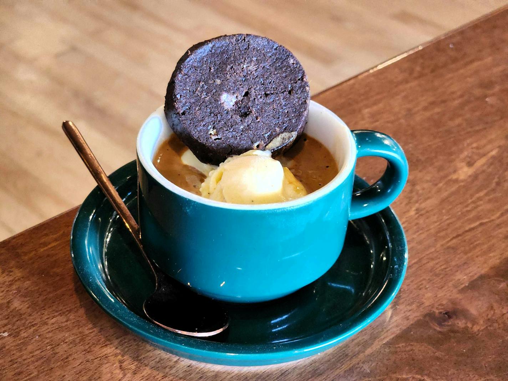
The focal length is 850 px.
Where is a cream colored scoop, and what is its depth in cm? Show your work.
Location: (249, 179)
Edge pixels: (182, 159), (304, 187)
Size in pixels = √((304 - 182)² + (187 - 159)²) = 125 px
Physical size ≈ 5.5 cm
Depth = focal length × physical size / size in pixels = 850 × 5.5 / 125 = 37.4 cm
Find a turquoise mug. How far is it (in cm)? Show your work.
Location: (260, 229)
Edge pixels: (145, 245), (405, 182)
Size in pixels = √((405 - 145)² + (245 - 182)²) = 268 px
Physical size ≈ 11.8 cm
Depth = focal length × physical size / size in pixels = 850 × 11.8 / 268 = 37.4 cm
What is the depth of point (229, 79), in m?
0.39
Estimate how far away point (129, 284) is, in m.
0.40
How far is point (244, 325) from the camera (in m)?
0.38
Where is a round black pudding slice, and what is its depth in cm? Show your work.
Location: (237, 97)
Edge pixels: (164, 107), (308, 88)
Size in pixels = √((308 - 164)² + (107 - 88)²) = 145 px
Physical size ≈ 6.8 cm
Depth = focal length × physical size / size in pixels = 850 × 6.8 / 145 = 39.9 cm
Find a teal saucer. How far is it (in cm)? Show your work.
Location: (251, 321)
Edge pixels: (75, 268), (390, 301)
Size in pixels = √((390 - 75)² + (301 - 268)²) = 317 px
Physical size ≈ 14.7 cm
Depth = focal length × physical size / size in pixels = 850 × 14.7 / 317 = 39.4 cm
